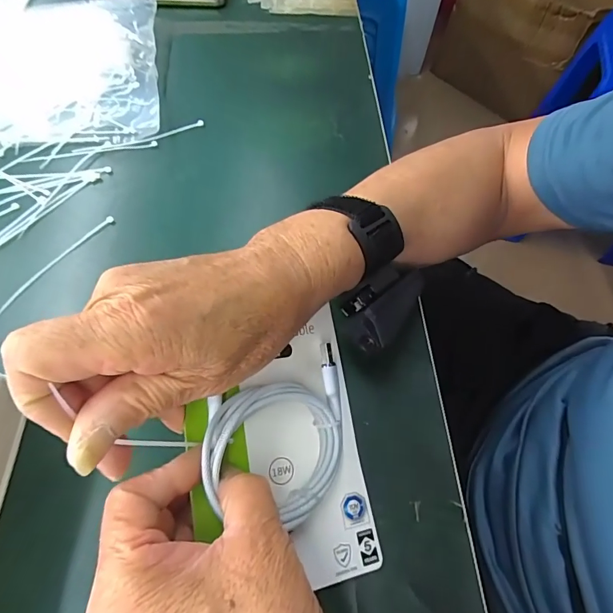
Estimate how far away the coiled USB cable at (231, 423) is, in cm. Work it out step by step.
Opposite edges: (328, 344), (219, 520)
True size: about 11.6 cm
Size in the image = sqrt((328 - 219)^2 + (520 - 344)^2) = 207 px
Focal length: about 410 px
Depth = focal length * true size / size in the image = 410 * 11.6 / 207 = 23.0 cm
